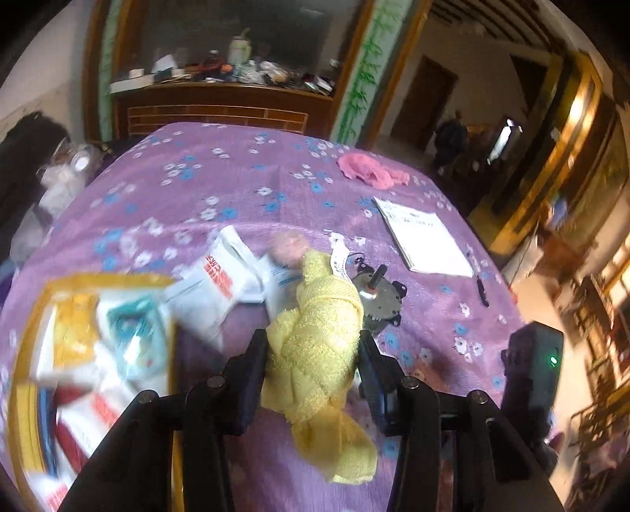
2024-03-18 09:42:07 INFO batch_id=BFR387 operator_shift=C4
Q1. Which is closer to where the photo was taken from, the yellow towel at [315, 346] or the purple floral cloth at [236, 177]?
A1. The closer one is the yellow towel.

Q2. how far apart pixel [437, 133] and pixel [290, 197]
[inches]
A2. It's about 127.5 inches.

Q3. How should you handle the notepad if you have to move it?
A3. Grip it gently by an edge, without creasing the pages.

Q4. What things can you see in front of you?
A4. I can see a rolled yellow towel, a purple floral cloth, a pink cloth, a notepad, a pen, a dark grey toy, some white packets and a yellow-edged box of packaged items.

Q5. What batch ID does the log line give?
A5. BFR387

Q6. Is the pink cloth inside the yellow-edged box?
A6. No, it's outside the box.

Q7. For the log: distance between the yellow towel at [315, 346] and the purple floral cloth at [236, 177] in inches?
A7. Somewhere around 15.7 inches.

